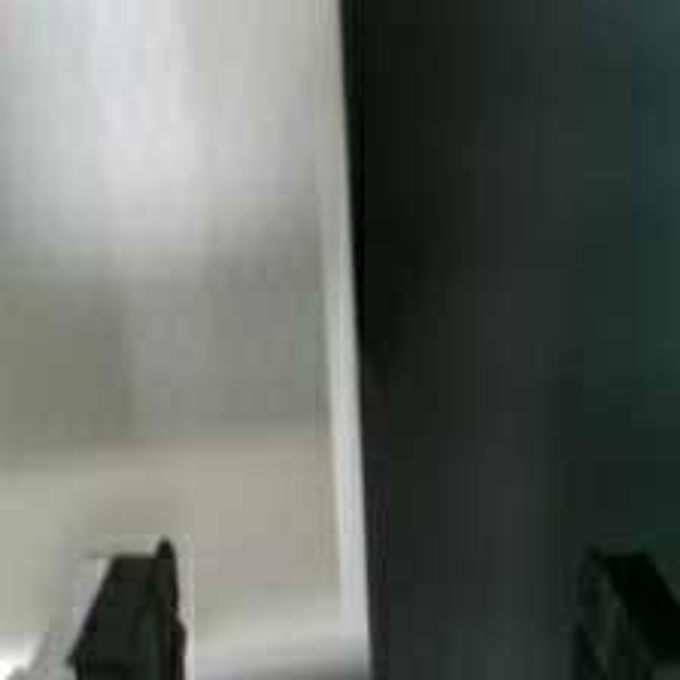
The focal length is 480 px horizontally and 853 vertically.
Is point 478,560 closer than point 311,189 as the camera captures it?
No

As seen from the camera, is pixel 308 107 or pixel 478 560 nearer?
pixel 308 107

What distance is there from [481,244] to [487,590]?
2.30 inches

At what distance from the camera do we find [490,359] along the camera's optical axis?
129 millimetres

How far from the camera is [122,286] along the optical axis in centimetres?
12.0

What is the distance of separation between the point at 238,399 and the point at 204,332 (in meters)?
0.01

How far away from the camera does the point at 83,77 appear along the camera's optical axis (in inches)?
4.36

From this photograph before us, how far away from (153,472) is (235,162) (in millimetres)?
49

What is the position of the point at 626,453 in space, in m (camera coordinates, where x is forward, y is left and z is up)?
(0.135, -0.079, -0.019)

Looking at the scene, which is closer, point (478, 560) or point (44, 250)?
point (44, 250)

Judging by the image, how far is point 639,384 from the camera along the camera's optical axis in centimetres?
13.1

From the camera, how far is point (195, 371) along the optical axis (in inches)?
4.91

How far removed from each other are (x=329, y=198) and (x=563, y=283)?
0.205 feet

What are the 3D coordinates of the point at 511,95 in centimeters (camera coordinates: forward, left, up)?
(11.7, -4.1, 3.3)

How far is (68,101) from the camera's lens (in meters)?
0.11

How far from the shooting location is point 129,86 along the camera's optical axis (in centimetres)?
11.1

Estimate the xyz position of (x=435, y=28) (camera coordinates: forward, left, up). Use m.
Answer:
(0.113, -0.021, 0.041)

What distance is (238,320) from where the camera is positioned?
0.12 m

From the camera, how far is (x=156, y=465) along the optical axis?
12.3 centimetres

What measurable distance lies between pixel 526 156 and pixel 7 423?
13.8 cm
